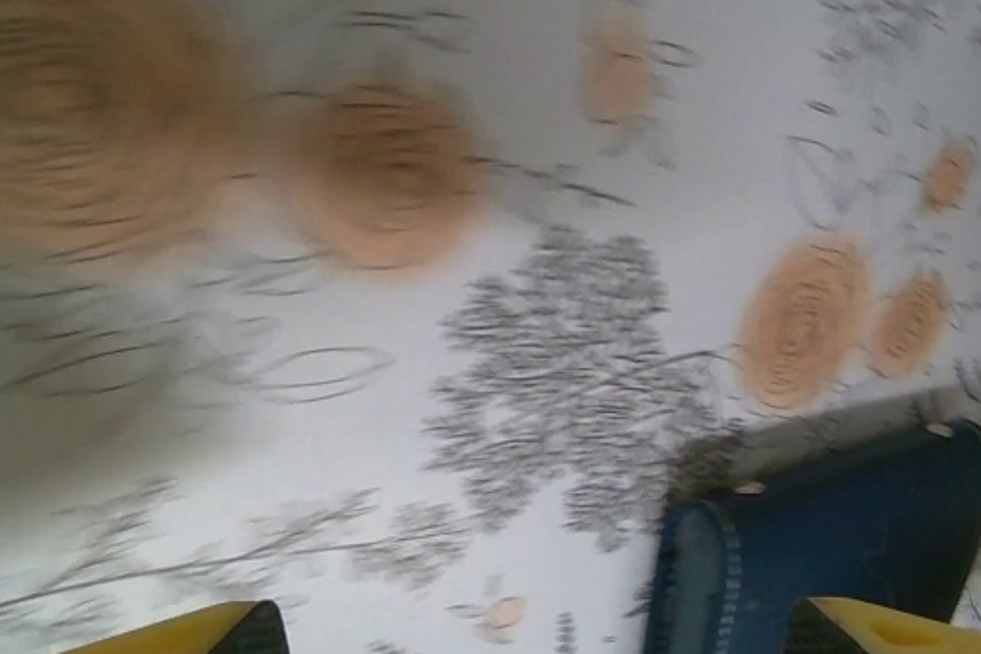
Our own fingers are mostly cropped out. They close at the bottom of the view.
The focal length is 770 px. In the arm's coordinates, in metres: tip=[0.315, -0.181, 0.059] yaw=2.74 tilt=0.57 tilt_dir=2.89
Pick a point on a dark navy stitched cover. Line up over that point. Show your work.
Dark navy stitched cover: at (876, 521)
Going straight down, the gripper lands at: (390, 480)
Error right in the picture ≈ 0.116 m
Error up in the picture ≈ -0.040 m
Picture right, in the arm's axes = (cos(yaw), sin(yaw)) = (cos(2.74), sin(2.74)) = (-0.920, 0.391)
Picture up, in the arm's axes = (-sin(yaw), cos(yaw)) = (-0.391, -0.920)
Move = error right × picture right + error up × picture up = 0.116 × (-0.920, 0.391) + (-0.040) × (-0.391, -0.920) = (-0.091, 0.082) m
Goal = tip + move = (0.315, -0.181) + (-0.091, 0.082) = (0.224, -0.099) m
Length of the move = √((-0.091)² + 0.082²) = 0.122 m
Already lined up (within 0.02 m)? 0.122 ≥ 0.02, so no
